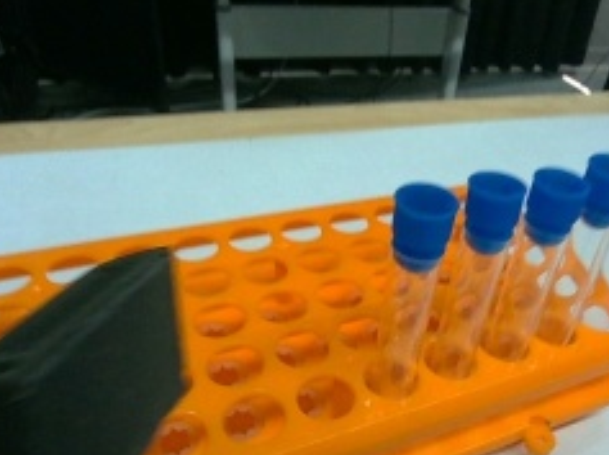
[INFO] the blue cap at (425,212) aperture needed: 15 millimeters
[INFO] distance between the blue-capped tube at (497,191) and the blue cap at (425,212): 21 millimeters
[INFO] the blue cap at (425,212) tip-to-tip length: 23 millimeters
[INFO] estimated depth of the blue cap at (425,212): 152 millimeters
